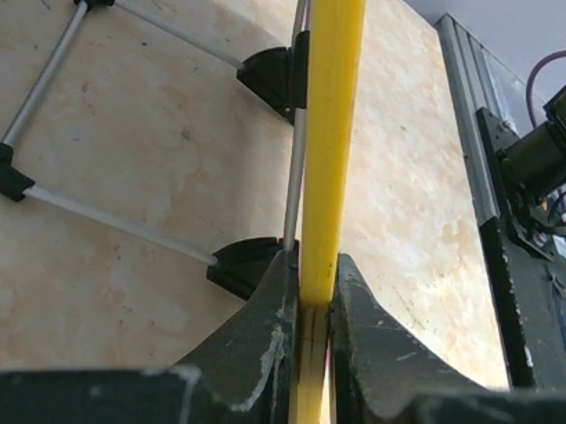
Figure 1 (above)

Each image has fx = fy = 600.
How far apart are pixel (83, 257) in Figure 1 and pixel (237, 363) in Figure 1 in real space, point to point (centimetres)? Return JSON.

{"value_cm": 16.9}

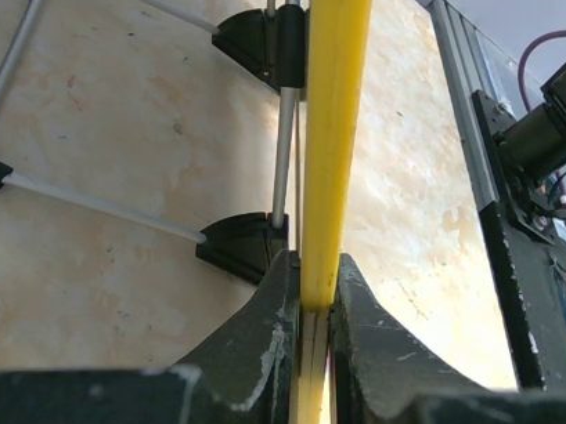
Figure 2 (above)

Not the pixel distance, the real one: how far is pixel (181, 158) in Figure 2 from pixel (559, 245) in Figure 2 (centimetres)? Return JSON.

{"value_cm": 40.2}

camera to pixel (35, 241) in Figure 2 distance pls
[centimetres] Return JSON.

{"value_cm": 22.6}

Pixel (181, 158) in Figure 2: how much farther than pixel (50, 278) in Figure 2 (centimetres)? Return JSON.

{"value_cm": 7.9}

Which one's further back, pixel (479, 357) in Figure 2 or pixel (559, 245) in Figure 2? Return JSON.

{"value": "pixel (559, 245) in Figure 2"}

